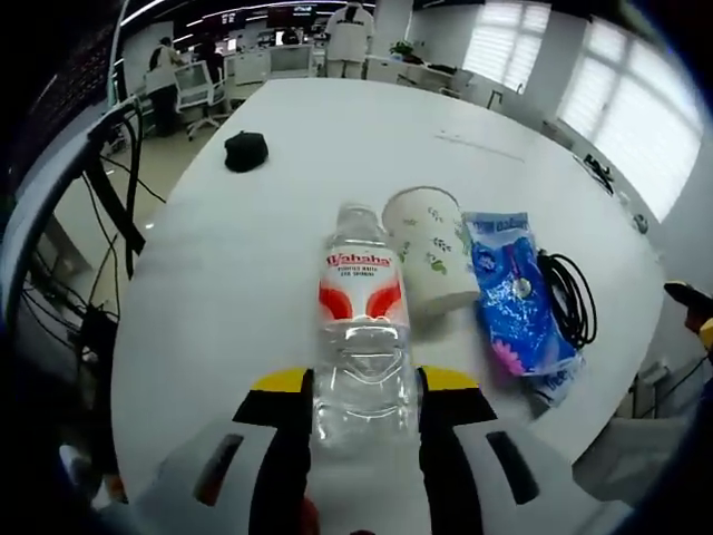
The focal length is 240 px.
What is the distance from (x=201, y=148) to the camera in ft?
5.604

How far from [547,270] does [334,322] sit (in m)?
0.245

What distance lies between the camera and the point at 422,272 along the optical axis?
5.69 inches

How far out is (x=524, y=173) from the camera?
419mm

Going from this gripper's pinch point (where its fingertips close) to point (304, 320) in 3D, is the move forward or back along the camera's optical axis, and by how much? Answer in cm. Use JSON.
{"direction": "forward", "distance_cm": 4.3}

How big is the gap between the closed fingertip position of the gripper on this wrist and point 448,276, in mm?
72

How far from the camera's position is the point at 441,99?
2.374 feet

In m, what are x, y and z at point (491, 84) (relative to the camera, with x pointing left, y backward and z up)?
(-2.066, -2.526, 2.932)

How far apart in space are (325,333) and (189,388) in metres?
0.121

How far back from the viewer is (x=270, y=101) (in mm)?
466

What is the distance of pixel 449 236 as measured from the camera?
152 mm

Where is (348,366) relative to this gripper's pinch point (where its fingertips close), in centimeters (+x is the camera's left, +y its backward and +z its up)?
(0.5, 2.2, 0.4)

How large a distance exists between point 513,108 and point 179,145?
3.346 meters

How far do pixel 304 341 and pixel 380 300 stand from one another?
0.072 m

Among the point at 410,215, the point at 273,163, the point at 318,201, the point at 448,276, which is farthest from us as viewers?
the point at 273,163

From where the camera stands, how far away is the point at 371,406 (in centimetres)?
9.2

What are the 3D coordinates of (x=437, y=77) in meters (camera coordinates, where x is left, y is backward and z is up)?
(-1.076, -2.512, 2.758)

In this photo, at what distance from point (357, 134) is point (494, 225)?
276 millimetres

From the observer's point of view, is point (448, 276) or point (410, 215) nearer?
point (448, 276)

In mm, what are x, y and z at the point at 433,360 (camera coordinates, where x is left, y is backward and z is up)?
(-52, -161, -71)

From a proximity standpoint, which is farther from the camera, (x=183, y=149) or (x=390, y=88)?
(x=183, y=149)

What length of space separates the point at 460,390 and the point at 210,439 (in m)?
0.093

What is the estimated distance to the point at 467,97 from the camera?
245.3cm

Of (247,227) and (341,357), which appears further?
(247,227)

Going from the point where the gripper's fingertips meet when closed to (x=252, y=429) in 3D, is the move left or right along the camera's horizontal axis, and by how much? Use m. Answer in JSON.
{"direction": "left", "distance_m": 0.034}

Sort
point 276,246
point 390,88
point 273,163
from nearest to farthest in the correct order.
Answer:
point 276,246, point 273,163, point 390,88

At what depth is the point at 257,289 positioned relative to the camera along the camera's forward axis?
176mm
